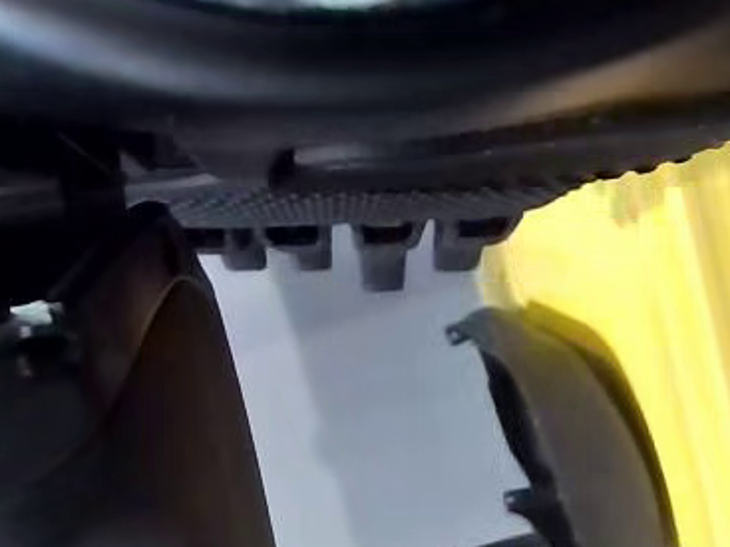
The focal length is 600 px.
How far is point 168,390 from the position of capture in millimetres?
65

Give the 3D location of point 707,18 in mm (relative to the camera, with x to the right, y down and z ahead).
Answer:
(28, -21, 57)

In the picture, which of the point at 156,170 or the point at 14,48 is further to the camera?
the point at 156,170

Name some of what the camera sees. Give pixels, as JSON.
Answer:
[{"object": "housing", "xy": [567, 452]}]

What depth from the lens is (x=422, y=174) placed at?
0.072m

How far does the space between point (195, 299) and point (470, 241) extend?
0.048m

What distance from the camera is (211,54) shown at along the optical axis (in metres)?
0.053

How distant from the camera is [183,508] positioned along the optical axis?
0.063m

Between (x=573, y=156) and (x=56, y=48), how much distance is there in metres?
0.053

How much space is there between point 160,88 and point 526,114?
0.034 metres

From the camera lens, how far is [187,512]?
64 millimetres

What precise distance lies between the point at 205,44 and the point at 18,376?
0.033 metres

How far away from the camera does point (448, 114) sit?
58 millimetres

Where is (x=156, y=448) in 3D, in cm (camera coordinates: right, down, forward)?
(-2.2, 1.9, 6.1)

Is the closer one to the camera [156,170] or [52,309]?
[52,309]

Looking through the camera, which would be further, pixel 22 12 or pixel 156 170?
pixel 156 170

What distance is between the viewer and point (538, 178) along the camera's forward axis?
0.244 feet

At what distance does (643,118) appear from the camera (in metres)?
0.066
